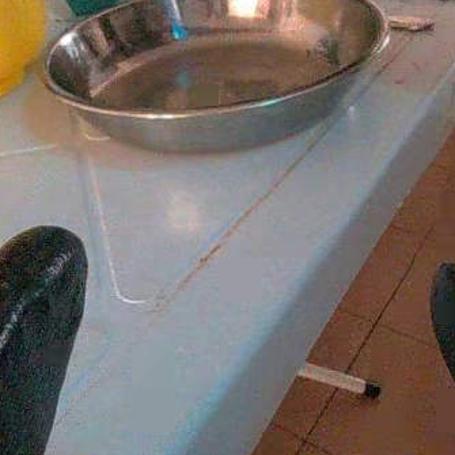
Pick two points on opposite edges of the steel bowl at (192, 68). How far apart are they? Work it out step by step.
Real span ≈ 14.9 cm
Edge pixels: (45, 80), (373, 55)
Span in the image = √((373 - 45)² + (80 - 55)²) = 329 px
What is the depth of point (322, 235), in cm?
18.4
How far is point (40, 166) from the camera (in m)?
0.24
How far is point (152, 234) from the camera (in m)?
0.20
